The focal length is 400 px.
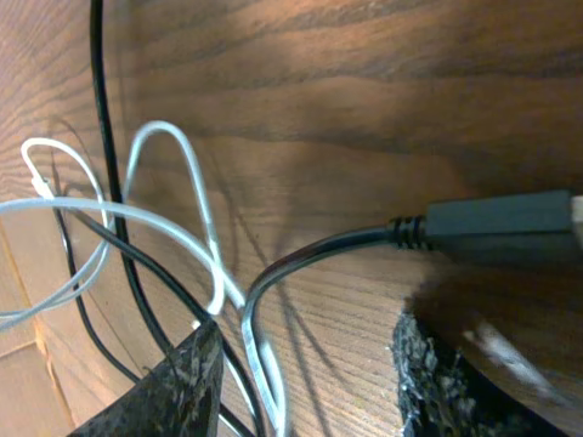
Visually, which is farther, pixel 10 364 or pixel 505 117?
pixel 10 364

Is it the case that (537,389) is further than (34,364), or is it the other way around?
(34,364)

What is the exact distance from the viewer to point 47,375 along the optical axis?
0.72 m

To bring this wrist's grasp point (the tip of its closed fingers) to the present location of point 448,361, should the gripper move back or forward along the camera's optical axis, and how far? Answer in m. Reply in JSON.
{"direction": "back", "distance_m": 0.023}

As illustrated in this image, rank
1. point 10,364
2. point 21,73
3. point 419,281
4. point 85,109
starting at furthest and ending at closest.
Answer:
point 10,364 > point 21,73 > point 85,109 > point 419,281

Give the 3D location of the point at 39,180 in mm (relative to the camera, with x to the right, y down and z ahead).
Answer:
(-217, -33, 343)

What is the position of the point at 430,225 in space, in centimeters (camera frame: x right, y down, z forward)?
(2.8, 0.1, 7.9)

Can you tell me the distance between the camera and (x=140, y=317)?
24.7cm

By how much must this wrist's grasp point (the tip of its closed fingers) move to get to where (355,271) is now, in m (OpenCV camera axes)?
(0.015, -0.021, 0.007)

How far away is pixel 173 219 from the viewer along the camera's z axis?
173mm

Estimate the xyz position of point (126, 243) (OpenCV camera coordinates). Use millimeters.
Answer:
(-89, 14, 215)

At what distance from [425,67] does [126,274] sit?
0.22 meters

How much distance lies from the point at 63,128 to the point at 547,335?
0.902ft

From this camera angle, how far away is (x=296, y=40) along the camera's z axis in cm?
9.5

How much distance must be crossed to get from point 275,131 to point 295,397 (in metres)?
0.09

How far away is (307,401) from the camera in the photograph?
0.444 ft

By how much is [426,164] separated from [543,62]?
1.04 inches

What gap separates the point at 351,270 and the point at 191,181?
7.8 centimetres

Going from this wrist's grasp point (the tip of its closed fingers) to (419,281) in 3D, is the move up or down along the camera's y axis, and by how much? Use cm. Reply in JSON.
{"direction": "up", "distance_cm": 2.0}

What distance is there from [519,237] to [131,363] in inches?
11.79

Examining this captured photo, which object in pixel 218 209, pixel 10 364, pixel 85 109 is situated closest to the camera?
pixel 218 209

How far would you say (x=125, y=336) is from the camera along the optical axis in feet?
0.94

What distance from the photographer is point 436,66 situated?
7.3 centimetres

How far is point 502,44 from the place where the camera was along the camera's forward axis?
6.4 cm

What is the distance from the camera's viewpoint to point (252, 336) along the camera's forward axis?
0.479ft

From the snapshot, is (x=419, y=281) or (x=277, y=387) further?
(x=277, y=387)

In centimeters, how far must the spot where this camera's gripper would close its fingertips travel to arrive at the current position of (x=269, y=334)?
4.8
